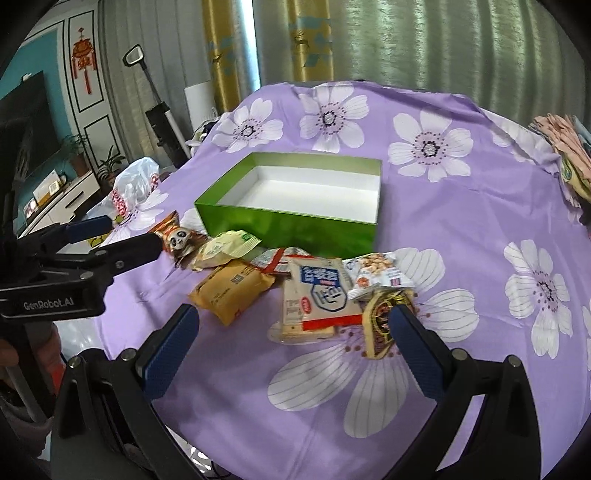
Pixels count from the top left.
- What's nearer the camera in this picture, the spot at <340, 296> or the spot at <178, 167>? Answer in a sentence.
- In the comparison between the spot at <340, 296> and the spot at <178, 167>, the closer to the camera is the spot at <340, 296>.
- i need the depth for the spot at <371, 249>
Round it. Answer in a sentence.
- The z-distance from the camera to the spot at <371, 249> is 27 cm.
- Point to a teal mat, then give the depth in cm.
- I can't see the teal mat here.
